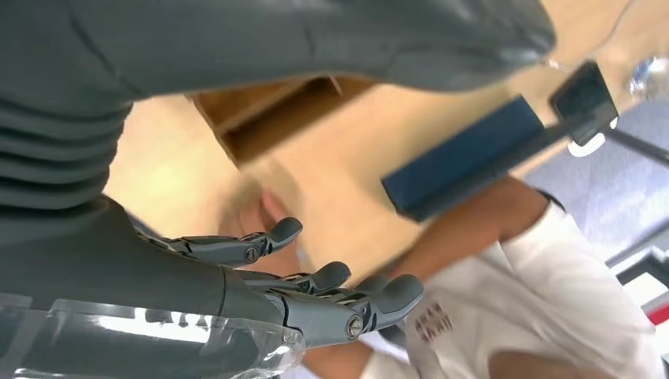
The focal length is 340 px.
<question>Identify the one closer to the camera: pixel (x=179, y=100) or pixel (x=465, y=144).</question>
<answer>Pixel (x=179, y=100).</answer>
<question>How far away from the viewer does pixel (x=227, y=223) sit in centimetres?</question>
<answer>47.3 centimeters.</answer>
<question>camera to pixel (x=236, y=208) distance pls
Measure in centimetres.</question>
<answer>46.4 centimeters.</answer>
